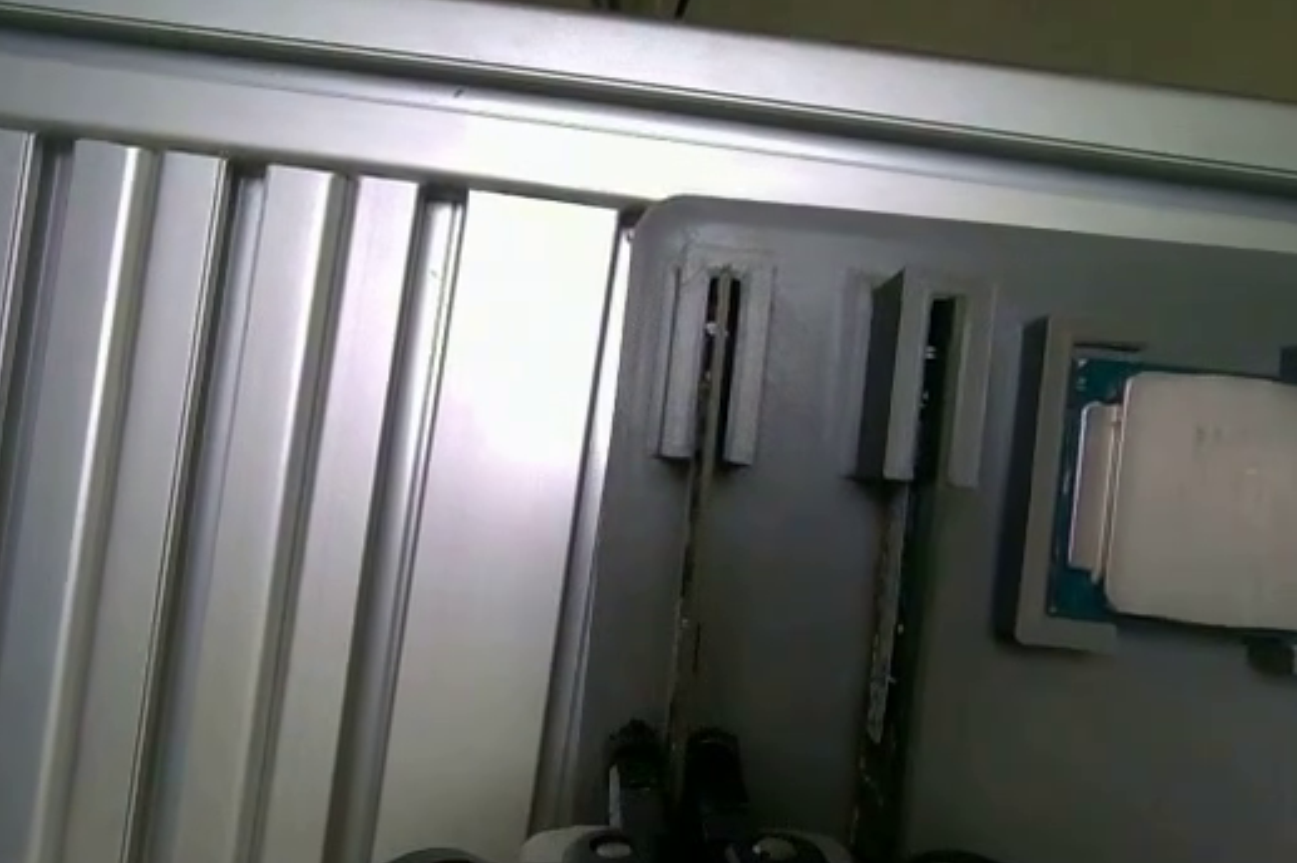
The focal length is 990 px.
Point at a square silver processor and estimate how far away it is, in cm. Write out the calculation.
Location: (1222, 487)
Edge pixels: (1208, 622), (1235, 378)
Size in the image = √((1235 − 1208)² + (622 − 378)²) = 245 px
Actual size ≈ 4.2 cm
Distance = focal length × actual size ÷ size in the image = 990 × 4.2 ÷ 245 = 17.0 cm
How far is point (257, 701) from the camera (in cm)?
19.2
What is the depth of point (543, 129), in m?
0.19
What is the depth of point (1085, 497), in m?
0.17
